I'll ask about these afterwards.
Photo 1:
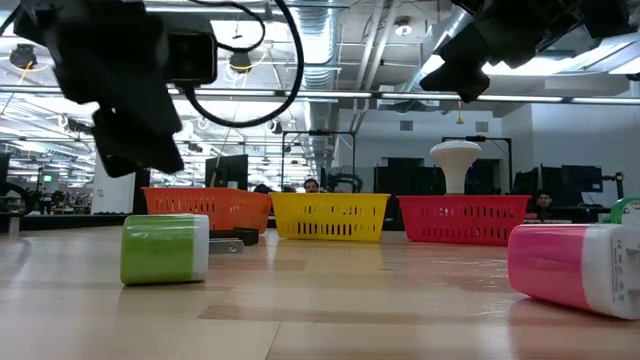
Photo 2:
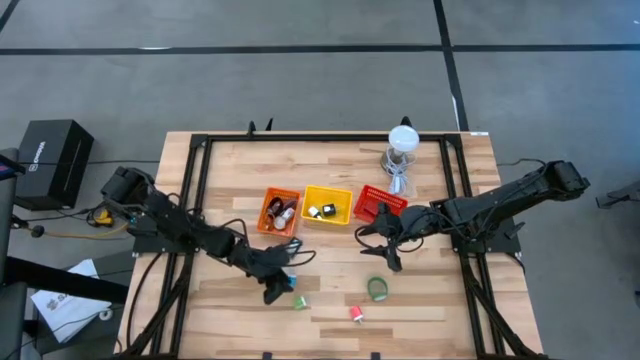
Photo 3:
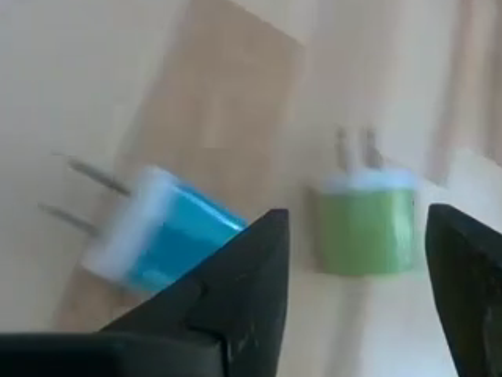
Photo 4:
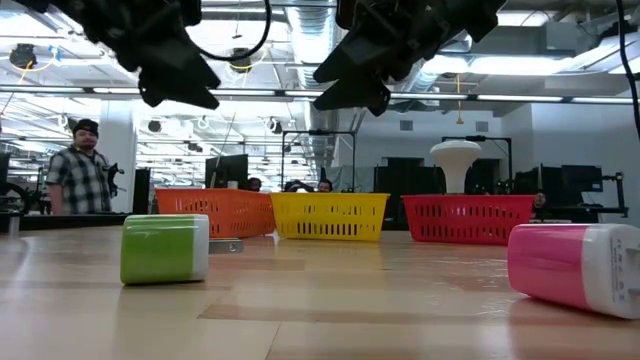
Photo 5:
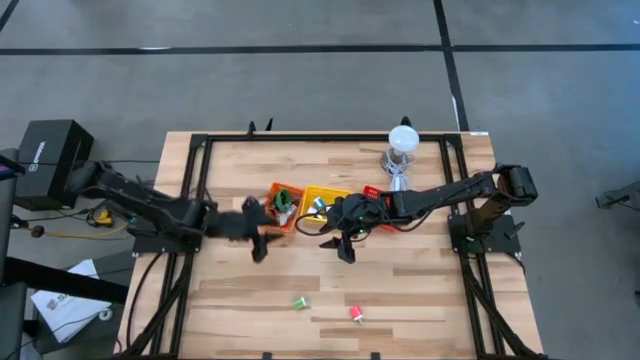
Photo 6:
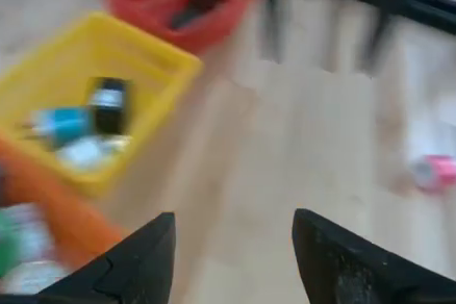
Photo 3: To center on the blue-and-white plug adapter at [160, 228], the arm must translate left.
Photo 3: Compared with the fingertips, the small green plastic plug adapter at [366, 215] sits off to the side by 5 millimeters right.
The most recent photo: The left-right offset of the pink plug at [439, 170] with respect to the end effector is 213 millimeters right.
